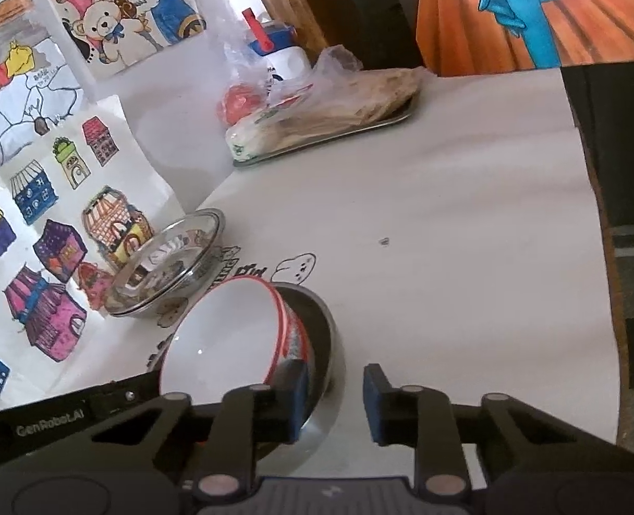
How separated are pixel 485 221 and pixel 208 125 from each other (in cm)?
47.9

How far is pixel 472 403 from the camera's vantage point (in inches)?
6.73

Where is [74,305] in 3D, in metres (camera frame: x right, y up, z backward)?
(-0.292, -0.053, -0.396)

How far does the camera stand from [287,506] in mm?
49

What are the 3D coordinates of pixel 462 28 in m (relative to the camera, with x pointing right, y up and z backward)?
(0.307, 0.502, -0.691)

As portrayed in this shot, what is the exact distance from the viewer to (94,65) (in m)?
0.412

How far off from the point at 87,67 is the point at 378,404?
537mm

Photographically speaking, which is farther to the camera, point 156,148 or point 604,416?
point 156,148

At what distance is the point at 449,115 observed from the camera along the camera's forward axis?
0.436m

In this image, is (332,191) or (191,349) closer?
(191,349)

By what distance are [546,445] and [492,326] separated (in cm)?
15.2

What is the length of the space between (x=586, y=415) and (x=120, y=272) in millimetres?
472

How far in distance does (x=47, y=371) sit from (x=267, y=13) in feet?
2.195

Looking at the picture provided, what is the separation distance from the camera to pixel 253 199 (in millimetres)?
484

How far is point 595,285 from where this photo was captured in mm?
182

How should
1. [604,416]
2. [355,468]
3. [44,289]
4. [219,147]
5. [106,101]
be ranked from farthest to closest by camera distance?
[219,147] > [106,101] > [44,289] > [355,468] > [604,416]

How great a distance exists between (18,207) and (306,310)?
0.376 m

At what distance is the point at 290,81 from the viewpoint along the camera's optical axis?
557 mm

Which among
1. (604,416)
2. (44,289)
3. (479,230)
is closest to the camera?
(604,416)

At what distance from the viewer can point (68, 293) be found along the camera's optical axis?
1.272 feet

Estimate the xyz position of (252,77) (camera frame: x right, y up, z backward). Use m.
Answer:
(-0.103, 0.285, -0.562)

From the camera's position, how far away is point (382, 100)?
47.2cm

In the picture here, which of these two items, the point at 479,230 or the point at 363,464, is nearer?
the point at 363,464
